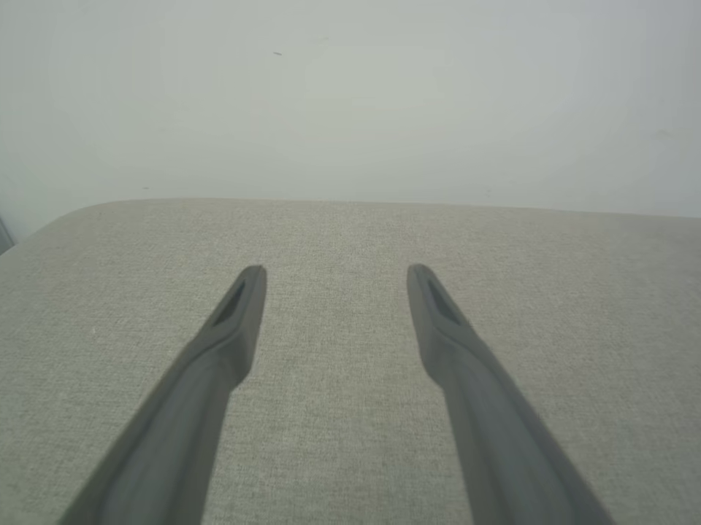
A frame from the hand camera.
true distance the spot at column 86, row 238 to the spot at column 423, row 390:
15.4 inches
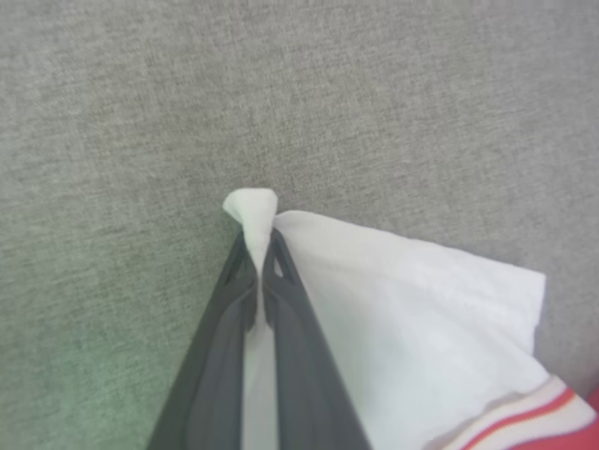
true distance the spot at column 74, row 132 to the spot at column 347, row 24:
3.2 inches
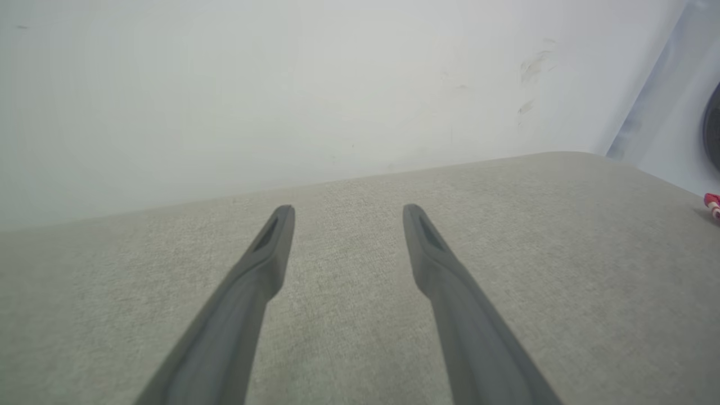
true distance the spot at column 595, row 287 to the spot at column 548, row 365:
3.6 inches
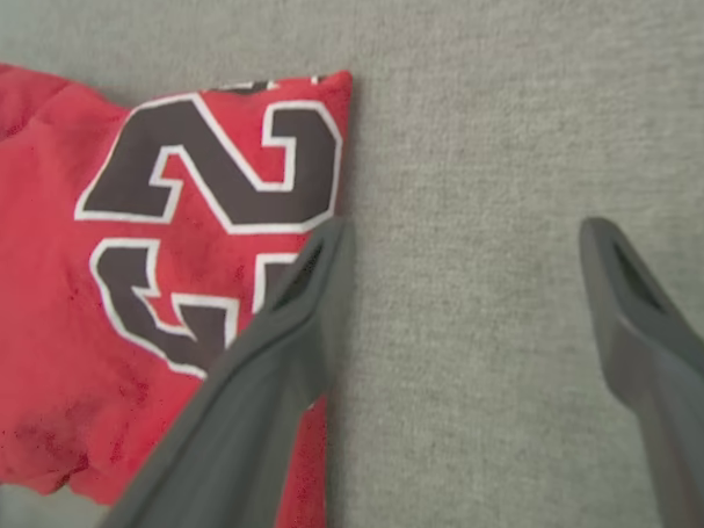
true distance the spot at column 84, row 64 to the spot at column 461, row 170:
8.9 inches
